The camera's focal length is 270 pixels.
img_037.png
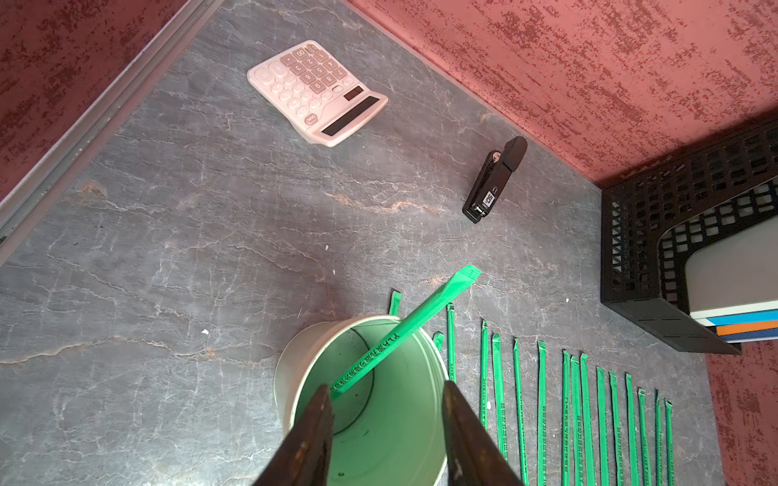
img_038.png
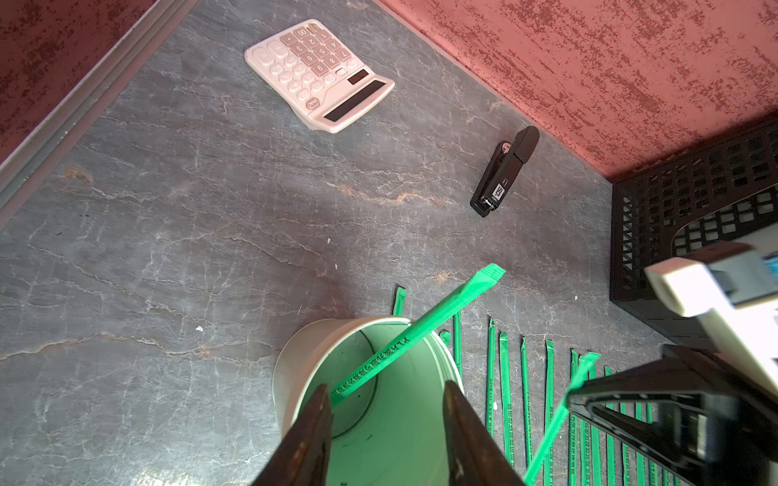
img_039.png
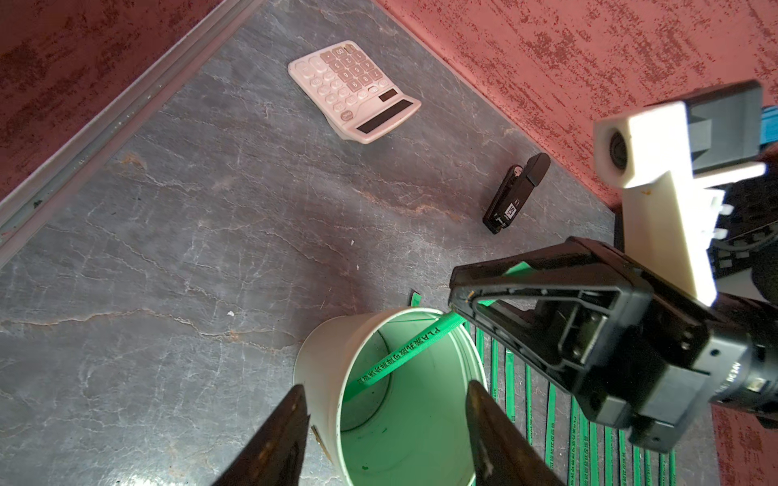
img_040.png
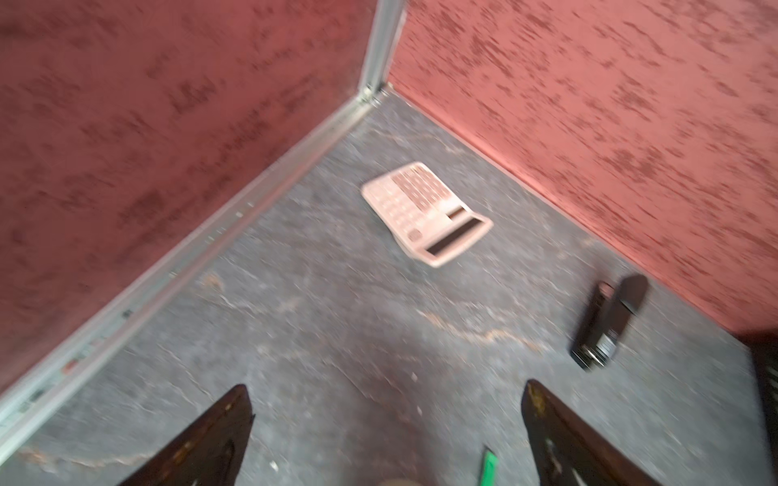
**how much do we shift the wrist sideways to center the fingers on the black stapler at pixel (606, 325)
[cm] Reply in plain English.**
28.2 cm to the right, roughly.

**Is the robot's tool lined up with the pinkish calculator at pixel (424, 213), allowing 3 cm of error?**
Nope

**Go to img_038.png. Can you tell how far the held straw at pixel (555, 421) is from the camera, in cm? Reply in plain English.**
I'd estimate 38.1 cm.

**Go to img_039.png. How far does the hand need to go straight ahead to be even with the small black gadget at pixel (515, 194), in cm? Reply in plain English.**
Roughly 34.5 cm.

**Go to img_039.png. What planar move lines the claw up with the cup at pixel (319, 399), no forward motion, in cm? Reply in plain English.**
It needs 4.0 cm to the left and 6.6 cm down.

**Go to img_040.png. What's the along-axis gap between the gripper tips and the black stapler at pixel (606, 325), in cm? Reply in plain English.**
About 20.3 cm, forward only.

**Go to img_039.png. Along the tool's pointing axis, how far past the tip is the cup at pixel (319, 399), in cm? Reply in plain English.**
About 4.4 cm, forward only.

